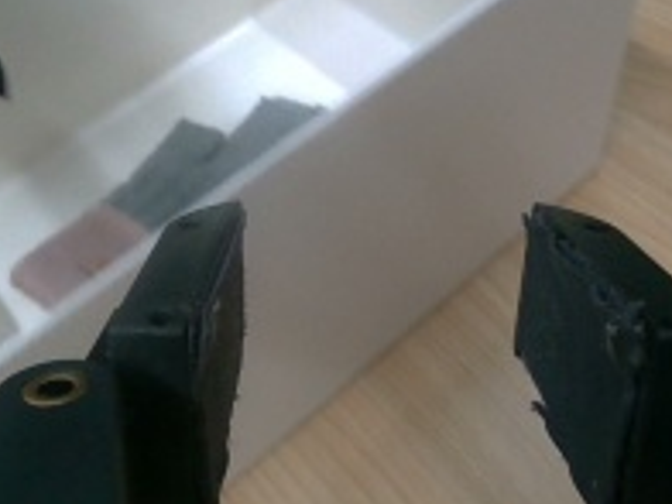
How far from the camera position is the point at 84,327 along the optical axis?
6.69 inches

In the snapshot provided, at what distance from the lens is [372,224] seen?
0.774 feet

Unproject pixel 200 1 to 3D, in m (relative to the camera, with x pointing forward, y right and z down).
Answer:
(0.393, -0.073, -0.134)

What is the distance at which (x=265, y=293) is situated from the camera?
22.0 centimetres

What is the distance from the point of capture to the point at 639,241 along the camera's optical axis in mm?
318

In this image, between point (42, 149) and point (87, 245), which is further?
point (42, 149)

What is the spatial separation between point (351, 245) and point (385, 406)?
8.8cm

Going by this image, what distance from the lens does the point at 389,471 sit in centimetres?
28.1

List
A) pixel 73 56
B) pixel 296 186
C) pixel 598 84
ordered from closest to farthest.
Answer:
pixel 296 186
pixel 598 84
pixel 73 56

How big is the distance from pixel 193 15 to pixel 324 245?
0.23 m

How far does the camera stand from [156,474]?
0.08 meters

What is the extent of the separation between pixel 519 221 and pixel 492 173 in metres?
0.05

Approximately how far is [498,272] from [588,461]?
23.9cm

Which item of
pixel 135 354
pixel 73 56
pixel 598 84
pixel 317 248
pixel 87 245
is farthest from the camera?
pixel 73 56

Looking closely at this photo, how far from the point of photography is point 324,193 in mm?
207

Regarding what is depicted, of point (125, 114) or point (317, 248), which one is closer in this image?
point (317, 248)

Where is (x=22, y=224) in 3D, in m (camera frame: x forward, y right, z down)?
(0.363, -0.155, -0.014)

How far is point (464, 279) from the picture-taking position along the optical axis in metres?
0.32

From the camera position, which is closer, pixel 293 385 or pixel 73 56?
pixel 293 385

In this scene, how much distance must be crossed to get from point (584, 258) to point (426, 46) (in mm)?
122

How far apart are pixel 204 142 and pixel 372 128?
7.38 inches

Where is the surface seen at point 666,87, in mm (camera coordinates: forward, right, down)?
(361, 159, -79)

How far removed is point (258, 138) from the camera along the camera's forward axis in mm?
370
